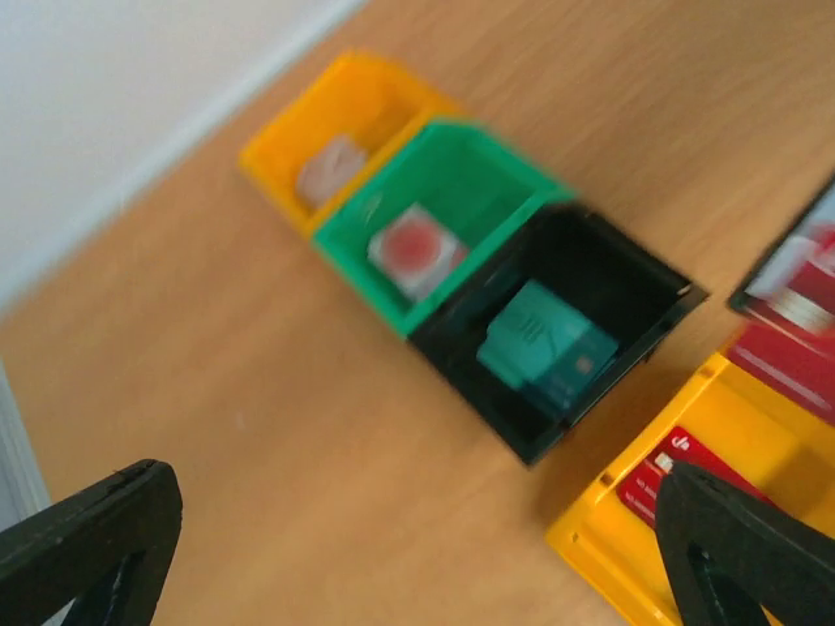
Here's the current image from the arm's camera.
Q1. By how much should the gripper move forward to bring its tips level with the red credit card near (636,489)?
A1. Approximately 19.3 cm.

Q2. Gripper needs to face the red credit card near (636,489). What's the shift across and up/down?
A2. About 15.1 cm to the right and 19.4 cm down.

